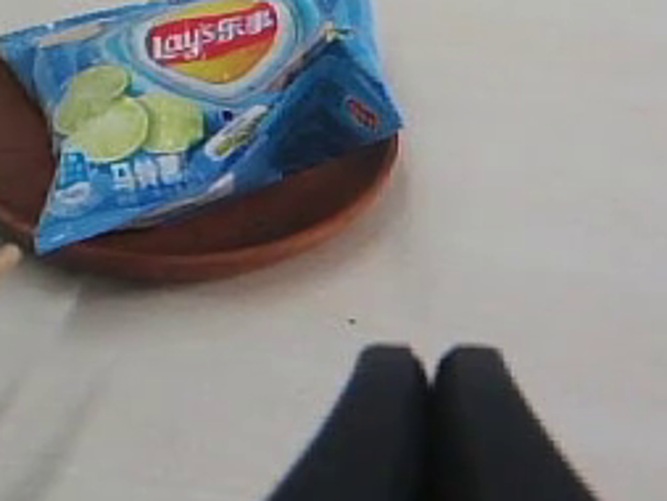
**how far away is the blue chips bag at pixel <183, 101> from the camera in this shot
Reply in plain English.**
In this image, the depth of the blue chips bag at pixel <183, 101> is roughly 39.1 cm.

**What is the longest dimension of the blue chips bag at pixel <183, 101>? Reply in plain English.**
At full length, the blue chips bag at pixel <183, 101> measures close to 10.4 cm.

